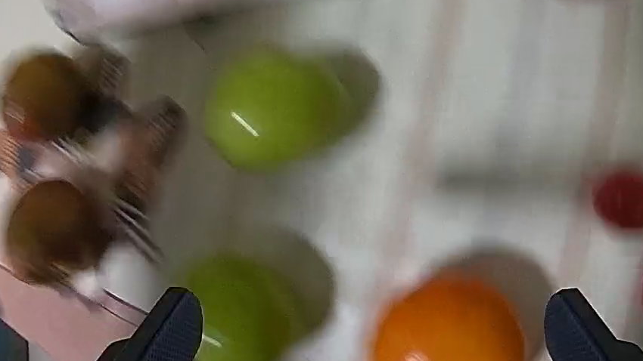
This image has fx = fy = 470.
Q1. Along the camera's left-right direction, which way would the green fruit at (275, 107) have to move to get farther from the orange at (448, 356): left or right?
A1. Left

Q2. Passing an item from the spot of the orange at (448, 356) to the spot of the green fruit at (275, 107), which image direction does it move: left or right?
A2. Left

